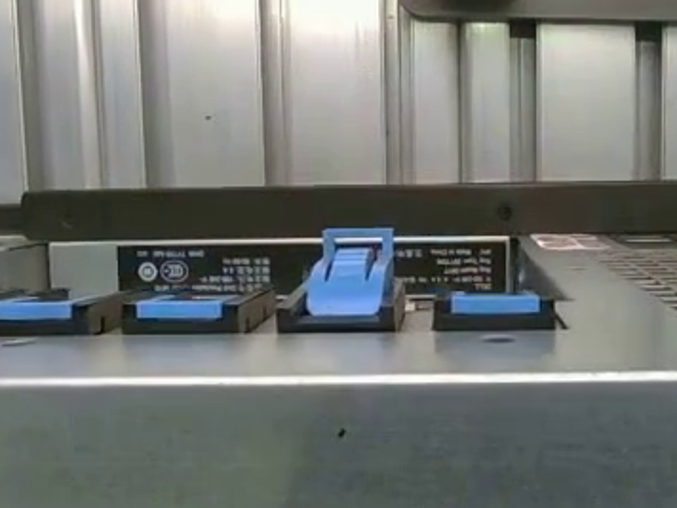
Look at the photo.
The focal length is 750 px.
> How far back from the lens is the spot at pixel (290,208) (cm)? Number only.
23.1
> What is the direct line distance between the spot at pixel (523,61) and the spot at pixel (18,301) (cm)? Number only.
17.3
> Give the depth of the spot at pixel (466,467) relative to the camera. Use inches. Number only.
2.9
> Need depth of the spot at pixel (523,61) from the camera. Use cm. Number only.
22.9
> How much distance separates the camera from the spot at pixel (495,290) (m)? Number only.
0.221
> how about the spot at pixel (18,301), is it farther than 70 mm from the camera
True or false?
True.
